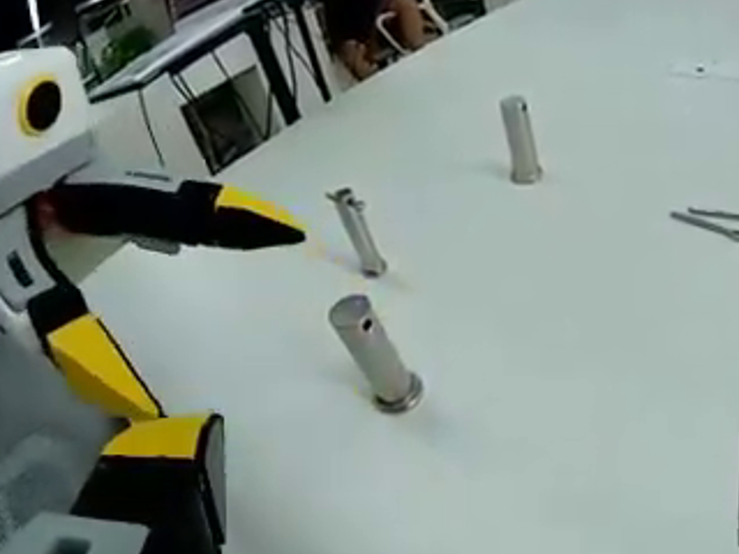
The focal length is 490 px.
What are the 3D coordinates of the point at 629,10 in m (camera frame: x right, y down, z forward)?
(0.417, -0.434, 0.634)

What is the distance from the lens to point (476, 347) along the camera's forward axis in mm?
254

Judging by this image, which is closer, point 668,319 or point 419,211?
point 668,319

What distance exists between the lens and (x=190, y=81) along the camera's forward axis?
1815 millimetres

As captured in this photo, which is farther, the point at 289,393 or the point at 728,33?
the point at 728,33

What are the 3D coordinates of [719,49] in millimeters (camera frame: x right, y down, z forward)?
(410, -263, 426)

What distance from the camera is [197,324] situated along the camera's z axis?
36.2 cm

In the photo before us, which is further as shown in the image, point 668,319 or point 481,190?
point 481,190

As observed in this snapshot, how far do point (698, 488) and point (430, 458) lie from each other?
117 mm

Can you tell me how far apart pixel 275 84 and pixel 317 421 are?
2.612ft

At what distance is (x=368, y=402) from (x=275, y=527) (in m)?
0.082

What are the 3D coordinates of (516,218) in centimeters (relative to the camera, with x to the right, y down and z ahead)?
(10.1, -4.0, 32.6)

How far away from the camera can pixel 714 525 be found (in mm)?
135

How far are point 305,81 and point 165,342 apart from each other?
1968mm

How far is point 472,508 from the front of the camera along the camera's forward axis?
0.187m

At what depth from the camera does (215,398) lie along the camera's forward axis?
0.293 meters

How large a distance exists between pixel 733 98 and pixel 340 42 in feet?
7.058

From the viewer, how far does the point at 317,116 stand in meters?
0.646

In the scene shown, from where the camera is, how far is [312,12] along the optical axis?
6.693 feet

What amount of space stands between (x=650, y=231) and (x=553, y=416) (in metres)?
0.141

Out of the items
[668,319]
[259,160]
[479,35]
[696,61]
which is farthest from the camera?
[479,35]

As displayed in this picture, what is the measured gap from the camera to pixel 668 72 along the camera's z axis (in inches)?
16.55

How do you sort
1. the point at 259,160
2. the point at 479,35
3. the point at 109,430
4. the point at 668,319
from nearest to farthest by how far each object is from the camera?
the point at 668,319
the point at 109,430
the point at 259,160
the point at 479,35
